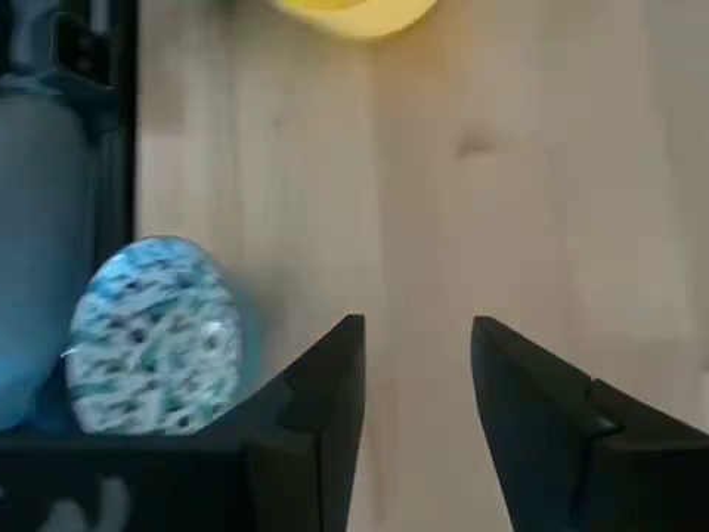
From the viewpoint of this photo, the spot at pixel (426, 483) is 26 centimeters away.
The distance from the camera to the spot at pixel (539, 390) is 7 centimeters.
In this image, the spot at pixel (22, 237) is behind the spot at pixel (439, 342) by roughly 27 centimeters.
The spot at pixel (177, 90) is at a depth of 39 centimeters.
As for the spot at pixel (3, 324) and the spot at pixel (526, 49), the farther away is the spot at pixel (3, 324).
Between the spot at pixel (426, 483) and the spot at pixel (22, 237), the distance is 52 centimeters.
The distance of the spot at pixel (539, 390) from the spot at pixel (177, 90) is about 40 centimeters.
